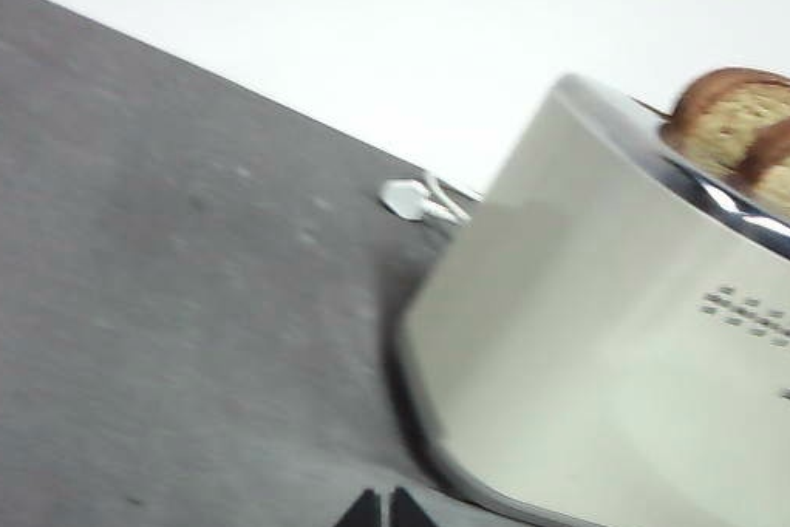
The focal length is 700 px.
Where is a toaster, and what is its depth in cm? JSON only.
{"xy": [633, 357], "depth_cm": 28.1}
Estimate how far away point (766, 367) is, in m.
0.290
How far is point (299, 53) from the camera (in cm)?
68.5
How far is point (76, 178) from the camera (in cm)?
40.7
